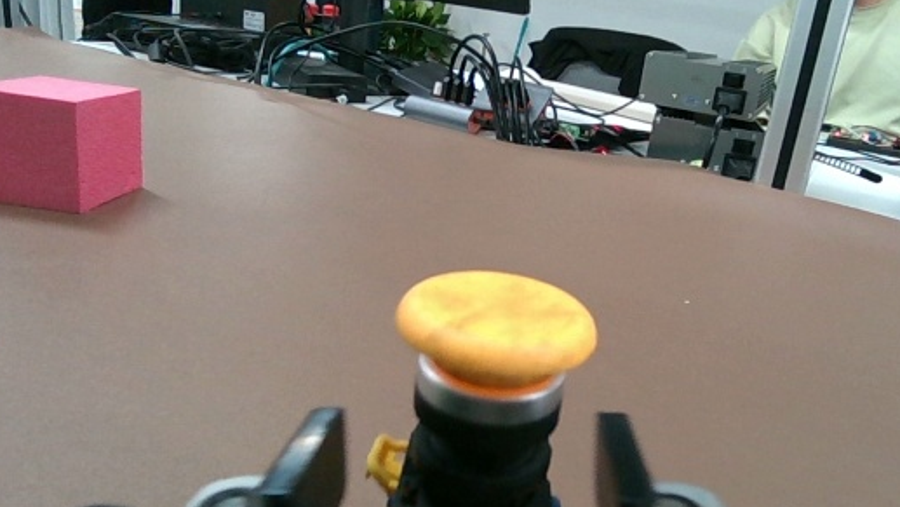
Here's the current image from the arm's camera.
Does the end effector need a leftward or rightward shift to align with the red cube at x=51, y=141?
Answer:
left
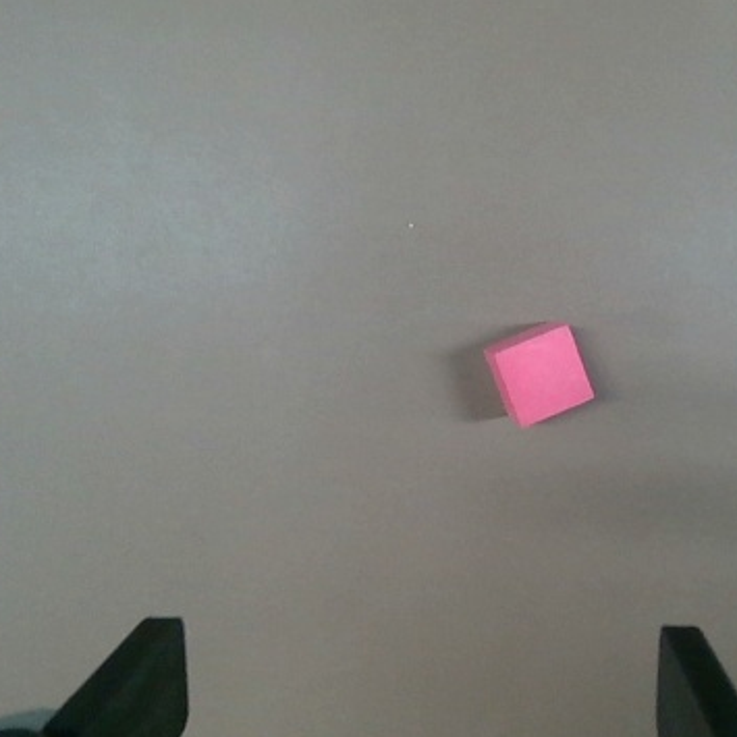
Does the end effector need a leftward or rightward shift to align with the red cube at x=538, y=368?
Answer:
right
